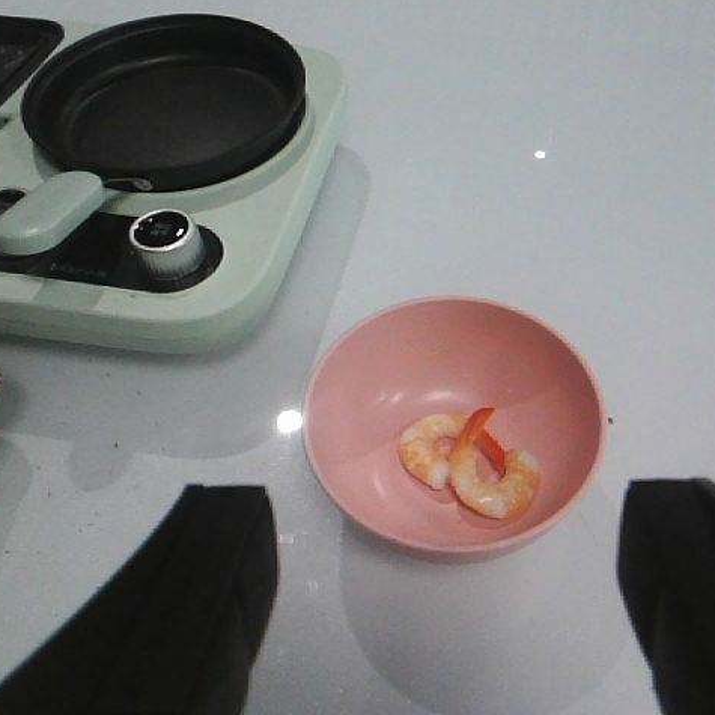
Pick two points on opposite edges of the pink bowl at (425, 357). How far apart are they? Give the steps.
Physical span ≈ 13.1 cm
Opposite edges: (304, 425), (605, 425)
Span in the image = 605 - 304 = 301 px
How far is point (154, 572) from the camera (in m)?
0.086
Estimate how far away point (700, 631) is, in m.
0.079
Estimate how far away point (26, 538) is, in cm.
34.6
